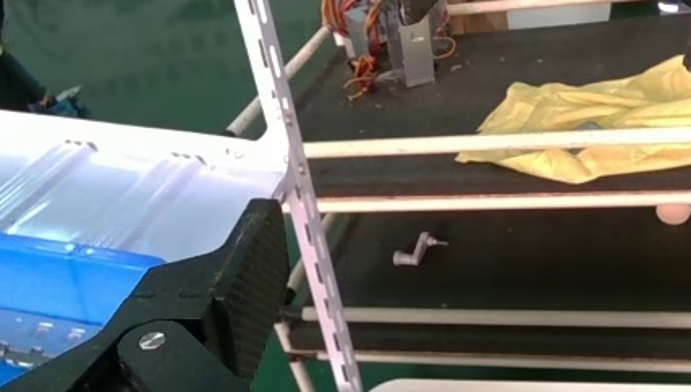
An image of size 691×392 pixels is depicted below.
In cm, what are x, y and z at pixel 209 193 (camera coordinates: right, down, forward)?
(-12.0, -0.3, 67.2)

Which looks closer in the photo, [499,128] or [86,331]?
[86,331]

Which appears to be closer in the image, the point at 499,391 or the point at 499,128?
the point at 499,391

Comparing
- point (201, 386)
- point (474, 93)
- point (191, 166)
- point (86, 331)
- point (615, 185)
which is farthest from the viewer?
point (474, 93)

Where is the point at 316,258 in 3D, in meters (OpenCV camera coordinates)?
(-0.026, 0.063, 0.734)

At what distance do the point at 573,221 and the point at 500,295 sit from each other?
31.1 cm

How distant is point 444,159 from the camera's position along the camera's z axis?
124.6cm

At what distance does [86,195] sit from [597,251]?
118.1 centimetres

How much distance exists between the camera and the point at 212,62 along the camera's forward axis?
171.35 inches

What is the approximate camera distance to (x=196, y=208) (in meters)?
0.66

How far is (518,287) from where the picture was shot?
150.5 cm

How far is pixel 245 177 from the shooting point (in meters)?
0.69

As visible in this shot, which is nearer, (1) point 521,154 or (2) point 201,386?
(2) point 201,386

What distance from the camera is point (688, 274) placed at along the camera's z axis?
1418mm

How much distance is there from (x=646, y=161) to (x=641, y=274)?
0.48 m

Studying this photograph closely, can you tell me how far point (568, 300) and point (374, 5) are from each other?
2.548 feet

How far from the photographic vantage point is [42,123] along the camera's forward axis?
768 millimetres

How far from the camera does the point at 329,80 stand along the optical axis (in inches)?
63.69

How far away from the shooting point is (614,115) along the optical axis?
1141 mm

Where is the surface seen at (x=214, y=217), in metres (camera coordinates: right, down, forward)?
(-0.110, 0.019, 0.643)

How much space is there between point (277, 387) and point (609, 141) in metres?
1.29

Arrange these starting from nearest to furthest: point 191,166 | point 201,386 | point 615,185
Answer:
point 201,386, point 191,166, point 615,185

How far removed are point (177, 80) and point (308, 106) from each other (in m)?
2.81
